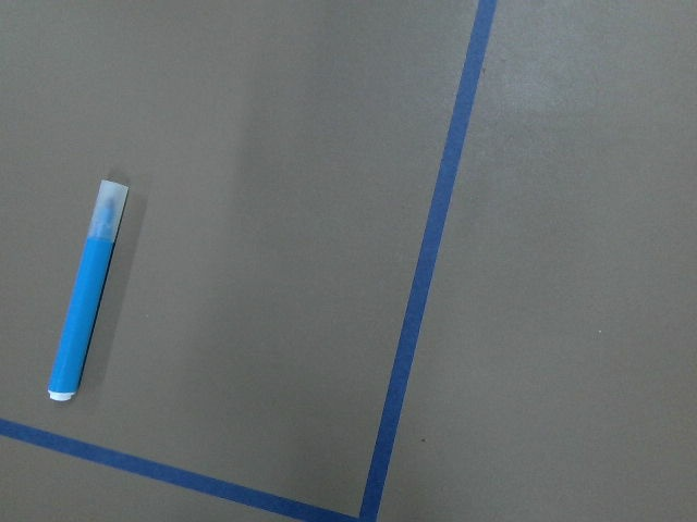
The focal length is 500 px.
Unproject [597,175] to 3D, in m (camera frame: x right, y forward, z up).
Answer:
(0.139, 0.281, 0.047)

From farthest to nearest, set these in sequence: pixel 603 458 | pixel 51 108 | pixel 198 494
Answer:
1. pixel 51 108
2. pixel 198 494
3. pixel 603 458

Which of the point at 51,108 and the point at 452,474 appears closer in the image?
the point at 452,474

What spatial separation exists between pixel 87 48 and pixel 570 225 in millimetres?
312

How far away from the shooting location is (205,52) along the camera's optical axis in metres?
0.307

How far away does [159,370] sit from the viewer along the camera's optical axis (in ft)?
0.986

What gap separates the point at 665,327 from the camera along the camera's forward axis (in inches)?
10.80

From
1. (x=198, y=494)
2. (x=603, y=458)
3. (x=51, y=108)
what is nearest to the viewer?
(x=603, y=458)

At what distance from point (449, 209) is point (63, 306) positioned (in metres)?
0.241

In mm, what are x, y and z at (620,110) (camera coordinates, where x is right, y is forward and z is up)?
(152, 282, 84)

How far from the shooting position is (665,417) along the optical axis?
0.272 m

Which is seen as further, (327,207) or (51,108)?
(51,108)

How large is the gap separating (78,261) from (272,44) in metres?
0.178

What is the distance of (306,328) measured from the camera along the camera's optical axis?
11.54 inches

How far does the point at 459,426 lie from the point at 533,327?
69 mm

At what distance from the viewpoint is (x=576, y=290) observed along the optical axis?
0.280 metres

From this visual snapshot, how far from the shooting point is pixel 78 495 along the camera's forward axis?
30.2 cm

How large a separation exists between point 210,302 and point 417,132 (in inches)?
6.23

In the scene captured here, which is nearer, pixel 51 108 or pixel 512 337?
pixel 512 337

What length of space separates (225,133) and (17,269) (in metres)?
0.156

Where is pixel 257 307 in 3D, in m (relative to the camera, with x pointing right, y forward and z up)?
(-0.054, 0.296, -0.028)

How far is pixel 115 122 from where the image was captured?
1.019 ft

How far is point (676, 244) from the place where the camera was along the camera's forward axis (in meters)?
0.276
